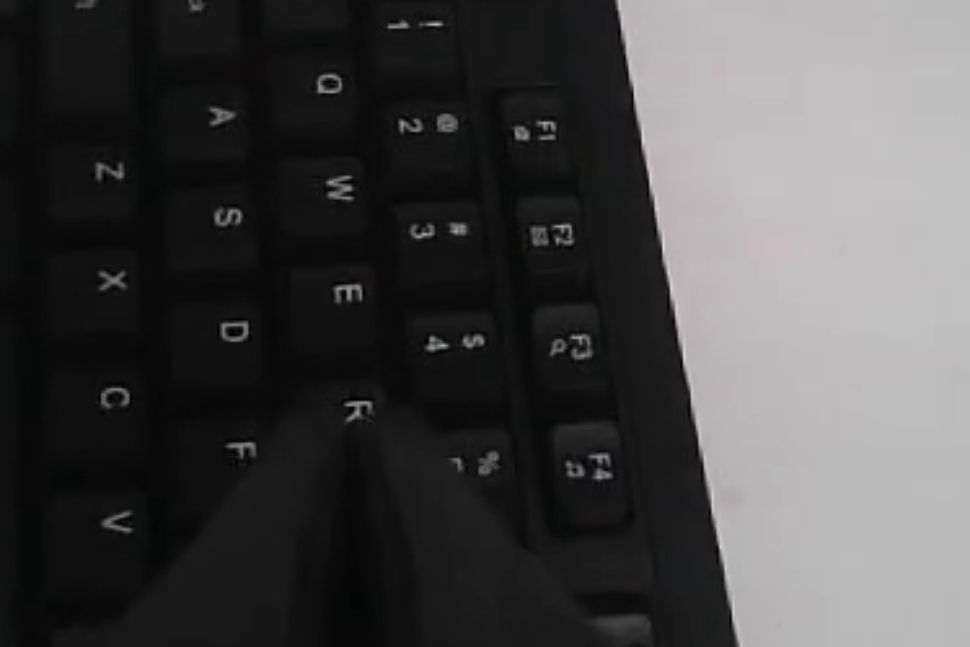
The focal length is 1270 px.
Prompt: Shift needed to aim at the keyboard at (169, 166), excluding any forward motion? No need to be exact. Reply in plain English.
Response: Shift 1 inch to the left and 0 inches up.

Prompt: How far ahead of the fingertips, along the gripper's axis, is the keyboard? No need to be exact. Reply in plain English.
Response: The keyboard is 4 inches ahead.

